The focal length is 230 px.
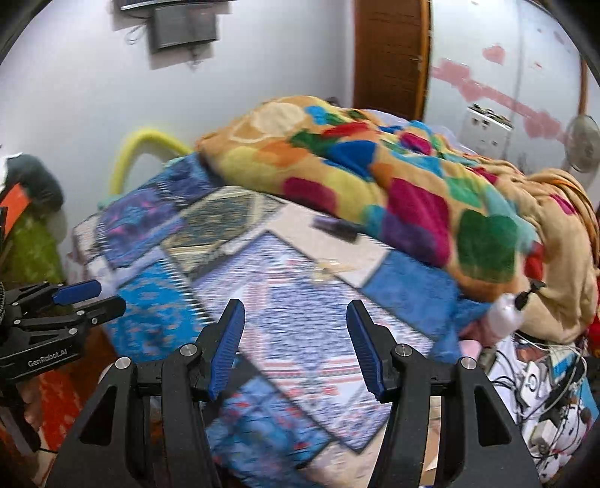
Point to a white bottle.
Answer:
[505, 315]

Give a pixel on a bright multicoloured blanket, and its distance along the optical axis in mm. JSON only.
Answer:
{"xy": [374, 169], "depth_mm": 456}

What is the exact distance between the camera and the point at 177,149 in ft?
3.605

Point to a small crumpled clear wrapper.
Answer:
(326,270)

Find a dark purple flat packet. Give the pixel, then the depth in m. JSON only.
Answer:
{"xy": [335, 226], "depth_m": 0.391}

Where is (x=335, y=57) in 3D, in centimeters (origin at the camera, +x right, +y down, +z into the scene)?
(46.8, -209.8, 185.5)

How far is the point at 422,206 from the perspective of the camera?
0.381 m

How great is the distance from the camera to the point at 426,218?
0.371 m

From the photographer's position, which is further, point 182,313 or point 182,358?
point 182,313

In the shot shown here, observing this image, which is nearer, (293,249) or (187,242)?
(293,249)

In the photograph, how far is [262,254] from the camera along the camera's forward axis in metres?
0.373

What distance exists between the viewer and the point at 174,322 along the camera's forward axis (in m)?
0.290

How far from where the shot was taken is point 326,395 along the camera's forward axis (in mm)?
219

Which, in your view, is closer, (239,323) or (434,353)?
(239,323)

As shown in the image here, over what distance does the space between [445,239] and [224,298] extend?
387 mm

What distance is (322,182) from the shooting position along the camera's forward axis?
1.544ft

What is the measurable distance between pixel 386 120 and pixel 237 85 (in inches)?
40.41

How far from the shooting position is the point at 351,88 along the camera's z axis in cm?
221.8

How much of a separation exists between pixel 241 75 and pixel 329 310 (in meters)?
1.627

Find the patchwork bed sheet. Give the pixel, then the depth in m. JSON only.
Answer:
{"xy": [158, 315], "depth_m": 0.298}

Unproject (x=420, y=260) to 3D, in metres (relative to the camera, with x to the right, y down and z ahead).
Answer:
(0.229, 0.020, 0.371)

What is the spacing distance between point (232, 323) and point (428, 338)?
27.0 centimetres
